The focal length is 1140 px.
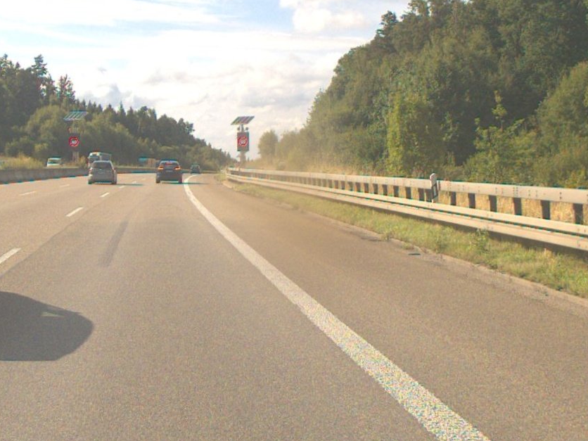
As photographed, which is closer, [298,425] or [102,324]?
[298,425]

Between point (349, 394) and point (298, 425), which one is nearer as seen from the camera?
point (298, 425)

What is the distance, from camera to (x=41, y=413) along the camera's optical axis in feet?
22.3

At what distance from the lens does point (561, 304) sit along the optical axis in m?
13.5

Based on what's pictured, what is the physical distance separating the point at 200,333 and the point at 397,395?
2.99 m

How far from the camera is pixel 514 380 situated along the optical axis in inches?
333

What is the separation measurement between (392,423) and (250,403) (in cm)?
91

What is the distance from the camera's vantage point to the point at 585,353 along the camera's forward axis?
9783 millimetres

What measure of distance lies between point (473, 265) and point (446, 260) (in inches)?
55.5

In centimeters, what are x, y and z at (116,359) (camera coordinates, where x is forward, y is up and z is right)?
(866, -102, -136)

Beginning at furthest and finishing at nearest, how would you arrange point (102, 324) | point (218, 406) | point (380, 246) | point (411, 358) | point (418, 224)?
point (418, 224)
point (380, 246)
point (102, 324)
point (411, 358)
point (218, 406)

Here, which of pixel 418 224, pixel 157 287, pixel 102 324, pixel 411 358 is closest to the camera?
pixel 411 358

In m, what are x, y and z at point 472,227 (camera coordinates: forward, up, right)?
(21.35, -0.12, 3.24)

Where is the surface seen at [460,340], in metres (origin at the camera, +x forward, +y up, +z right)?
(10.33, -1.00, 1.45)

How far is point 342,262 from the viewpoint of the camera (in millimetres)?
18132

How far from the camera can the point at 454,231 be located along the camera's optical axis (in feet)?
72.4

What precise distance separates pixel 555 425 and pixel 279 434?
172 centimetres

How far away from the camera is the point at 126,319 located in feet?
36.2

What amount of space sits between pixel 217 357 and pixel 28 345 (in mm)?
1614

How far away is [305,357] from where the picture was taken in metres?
9.14

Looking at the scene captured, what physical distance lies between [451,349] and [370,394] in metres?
2.16

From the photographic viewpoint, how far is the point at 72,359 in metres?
8.78
